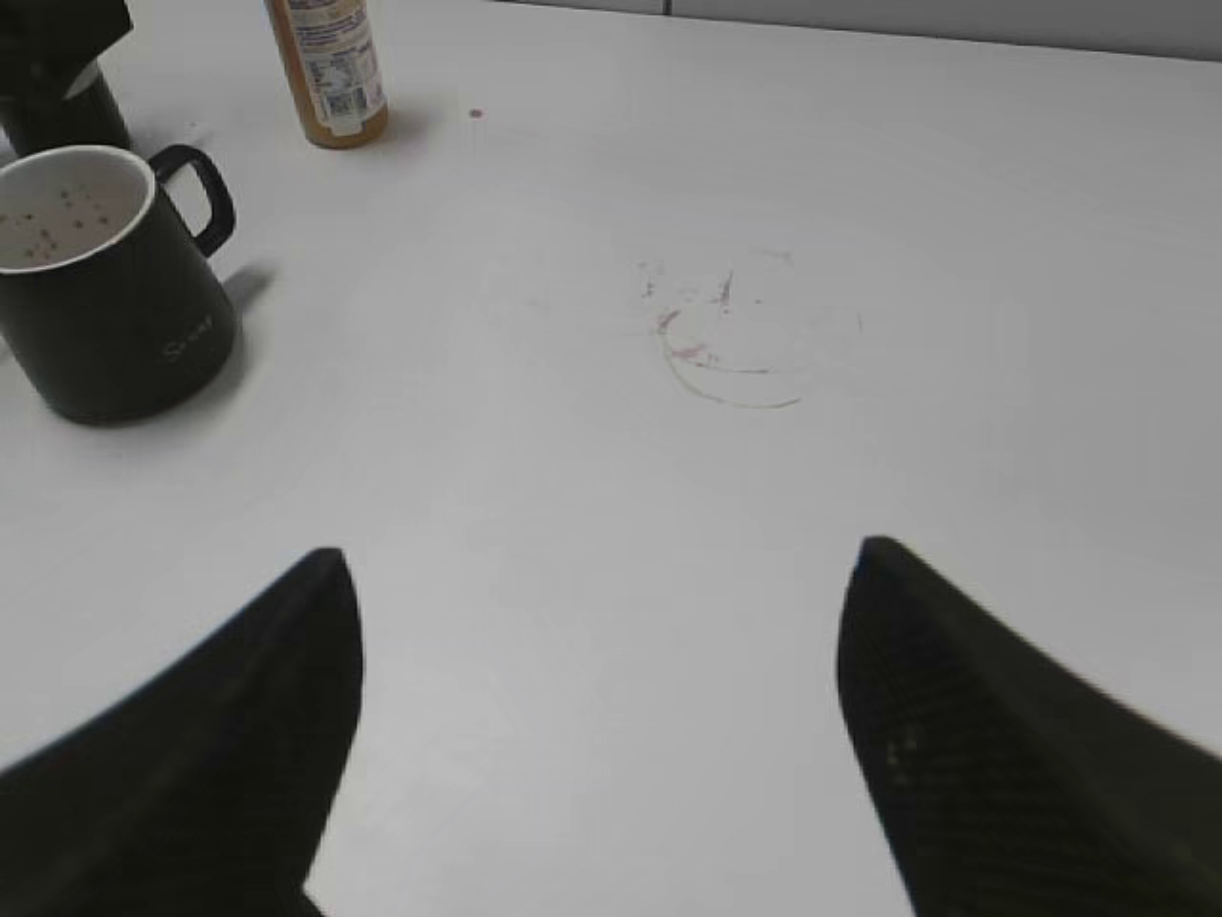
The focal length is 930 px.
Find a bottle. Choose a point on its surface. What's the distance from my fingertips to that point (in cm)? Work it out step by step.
Where the fingertips would meet: at (605, 620), depth ≈ 12.1 cm
Bottle: at (325, 37), depth ≈ 49.4 cm
Ahead = object depth − fingertip depth = 49.4 − 12.1 = 37.3 cm
Right of the fingertips ≈ -15.0 cm
Down from the fingertips ≈ -22.8 cm
Distance = √(ahead² + right² + down²) = √(37.3² + (-15.0)² + (-22.8)²) = 46.2 cm
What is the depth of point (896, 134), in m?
0.543
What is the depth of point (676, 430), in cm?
40.6
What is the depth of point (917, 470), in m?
0.391
